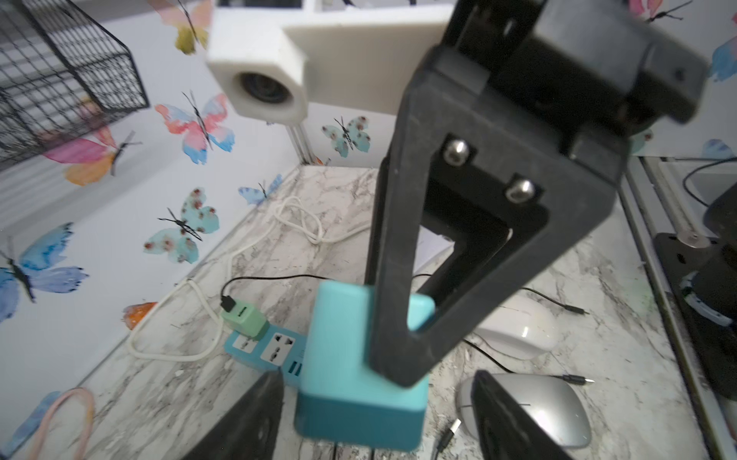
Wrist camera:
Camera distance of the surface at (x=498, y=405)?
Roughly 7.5 cm
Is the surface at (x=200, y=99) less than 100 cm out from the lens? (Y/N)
Y
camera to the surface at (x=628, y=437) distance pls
Roughly 23.0 cm
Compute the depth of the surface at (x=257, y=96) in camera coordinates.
Roughly 9.2 cm
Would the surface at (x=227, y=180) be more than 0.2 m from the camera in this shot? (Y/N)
Y
